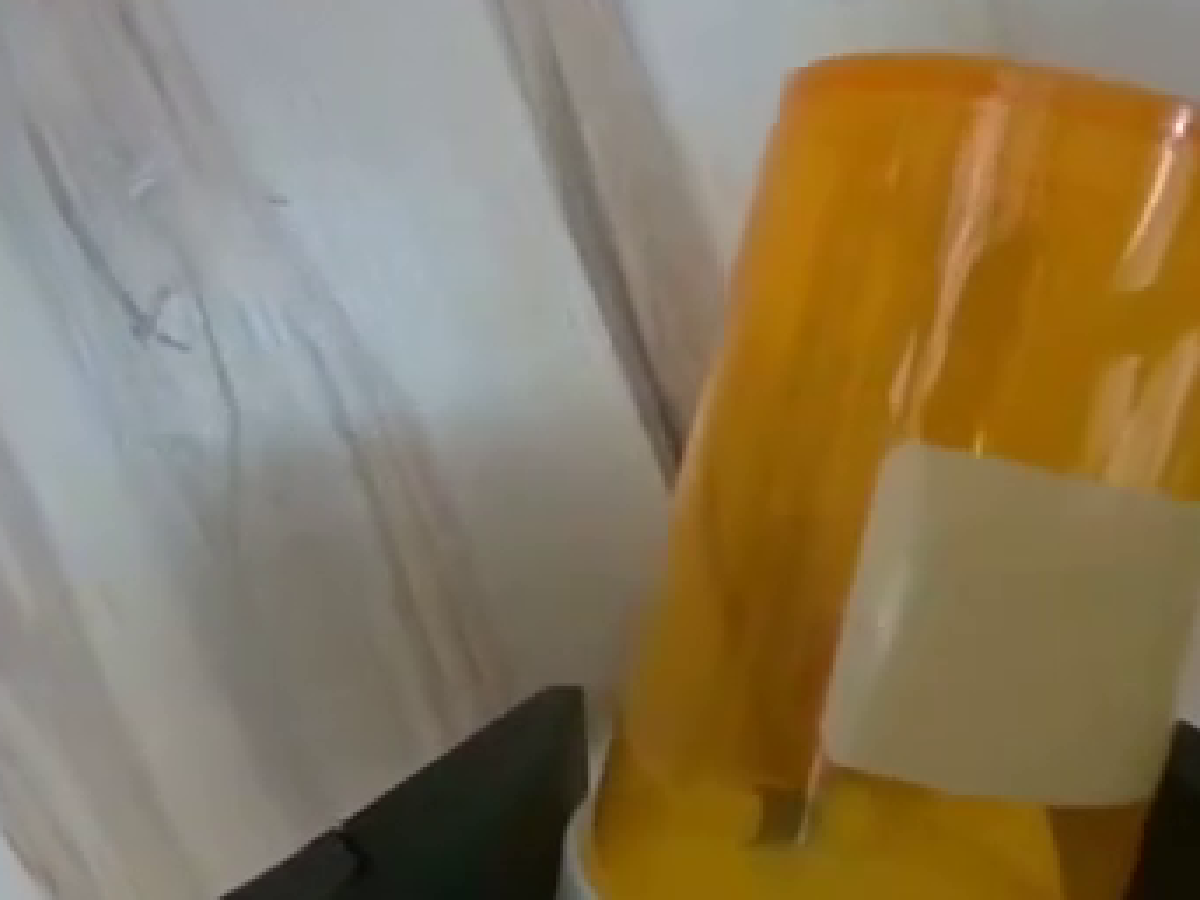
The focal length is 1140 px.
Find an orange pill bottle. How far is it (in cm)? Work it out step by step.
Pixel: (851, 849)
Opposite edges: (671, 542), (1179, 659)
Span in the image = sqrt((1179 - 671)**2 + (659 - 542)**2) = 521 px
True span ~ 3.8 cm
Depth = focal length * true span / span in the image = 1140 * 3.8 / 521 = 8.3 cm
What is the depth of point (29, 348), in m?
0.11
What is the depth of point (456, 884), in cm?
6.8
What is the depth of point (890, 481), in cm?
7.3
